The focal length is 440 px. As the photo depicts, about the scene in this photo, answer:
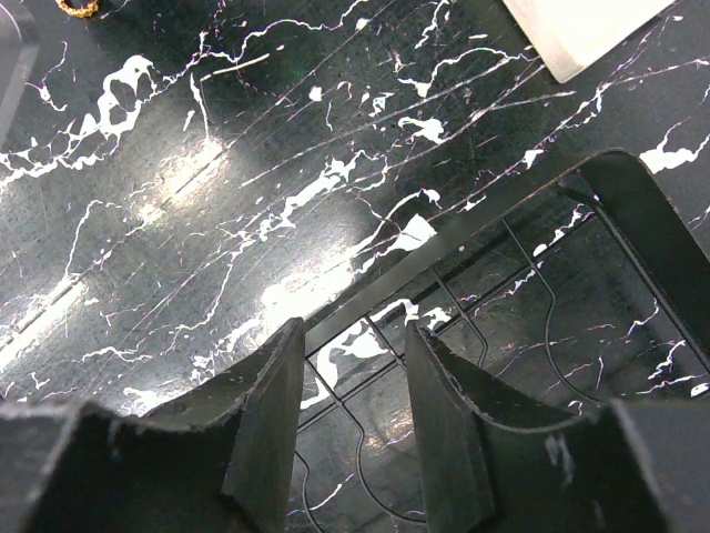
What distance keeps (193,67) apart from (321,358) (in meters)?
0.156

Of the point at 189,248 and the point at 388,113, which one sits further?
the point at 189,248

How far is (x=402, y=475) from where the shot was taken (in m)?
0.235

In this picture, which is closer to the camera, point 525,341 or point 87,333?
point 525,341

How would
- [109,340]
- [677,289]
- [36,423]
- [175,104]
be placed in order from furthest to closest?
[109,340] > [175,104] > [677,289] > [36,423]

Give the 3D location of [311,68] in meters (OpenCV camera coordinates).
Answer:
(-0.022, -0.094, 0.200)

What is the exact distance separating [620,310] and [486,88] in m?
0.120

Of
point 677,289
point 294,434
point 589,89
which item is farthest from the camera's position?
point 589,89

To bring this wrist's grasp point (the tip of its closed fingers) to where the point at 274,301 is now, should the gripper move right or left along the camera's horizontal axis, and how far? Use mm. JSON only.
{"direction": "left", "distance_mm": 42}

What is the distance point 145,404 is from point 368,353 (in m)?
0.133

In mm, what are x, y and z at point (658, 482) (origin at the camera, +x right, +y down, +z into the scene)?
(21, 15, 31)

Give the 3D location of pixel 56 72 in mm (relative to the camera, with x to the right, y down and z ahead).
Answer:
(-152, -100, 216)

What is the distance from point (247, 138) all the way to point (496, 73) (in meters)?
0.118

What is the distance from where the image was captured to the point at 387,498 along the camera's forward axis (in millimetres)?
239

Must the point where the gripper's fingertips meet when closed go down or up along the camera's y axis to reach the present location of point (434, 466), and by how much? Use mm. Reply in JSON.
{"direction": "down", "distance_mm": 23}

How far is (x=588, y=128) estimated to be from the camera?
190 mm

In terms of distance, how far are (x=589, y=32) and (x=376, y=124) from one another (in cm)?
9.4

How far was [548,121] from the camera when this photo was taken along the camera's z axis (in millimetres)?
191

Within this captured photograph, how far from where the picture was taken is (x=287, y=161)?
0.688 ft

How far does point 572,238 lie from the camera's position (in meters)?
0.200

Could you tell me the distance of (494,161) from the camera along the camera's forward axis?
0.198 meters

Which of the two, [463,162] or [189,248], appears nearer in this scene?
[463,162]

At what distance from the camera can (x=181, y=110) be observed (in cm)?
21.2

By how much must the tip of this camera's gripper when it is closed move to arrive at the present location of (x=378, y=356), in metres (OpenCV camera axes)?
(0.012, 0.025, 0.074)

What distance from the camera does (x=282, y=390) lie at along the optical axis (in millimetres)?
103

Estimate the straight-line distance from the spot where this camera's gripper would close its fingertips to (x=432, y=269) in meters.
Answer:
0.056

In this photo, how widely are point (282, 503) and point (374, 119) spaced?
0.528 ft
